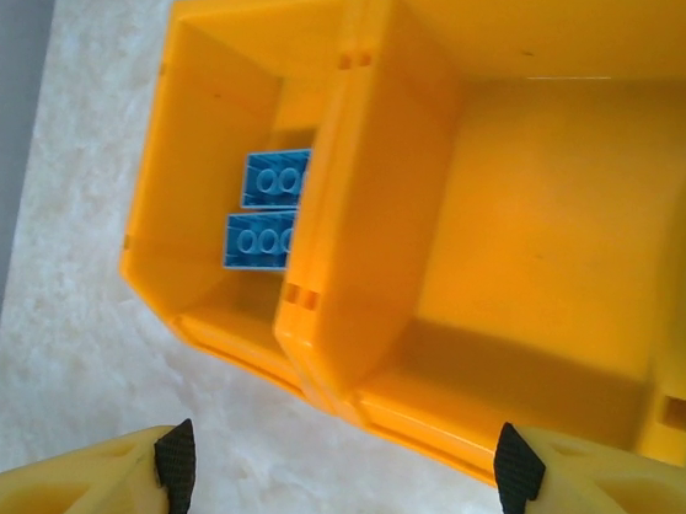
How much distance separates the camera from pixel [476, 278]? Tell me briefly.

The estimated depth of pixel [476, 278] from the camera is 22.0 cm.

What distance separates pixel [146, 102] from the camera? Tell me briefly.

Relative to the camera, pixel [146, 102] sits at a depth of 38.5 cm.

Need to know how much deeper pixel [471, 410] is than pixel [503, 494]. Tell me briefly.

From the viewpoint, pixel [471, 410] is farther than pixel [503, 494] by approximately 11.0 cm.

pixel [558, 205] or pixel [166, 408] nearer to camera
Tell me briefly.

Between pixel [558, 205] and pixel [166, 408], the lens is nearest to pixel [558, 205].

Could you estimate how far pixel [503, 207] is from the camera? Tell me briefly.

From where the picture was taken, pixel [503, 207] is about 21.6 cm away.

